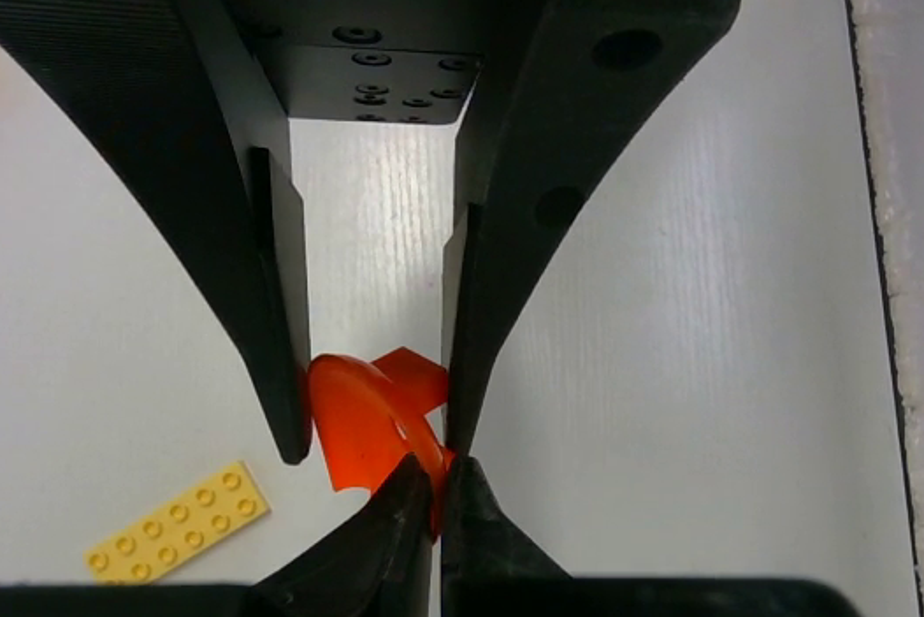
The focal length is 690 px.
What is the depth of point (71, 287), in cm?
38.3
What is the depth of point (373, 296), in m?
0.387
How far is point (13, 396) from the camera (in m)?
0.375
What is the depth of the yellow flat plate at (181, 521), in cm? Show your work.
True size: about 3.2 cm
Edge pixels: (160, 507), (191, 558)
Apparent size = sqrt((191 - 160)^2 + (558 - 507)^2) = 60 px
Distance = focal length * true size / apparent size = 690 * 3.2 / 60 = 36.8 cm
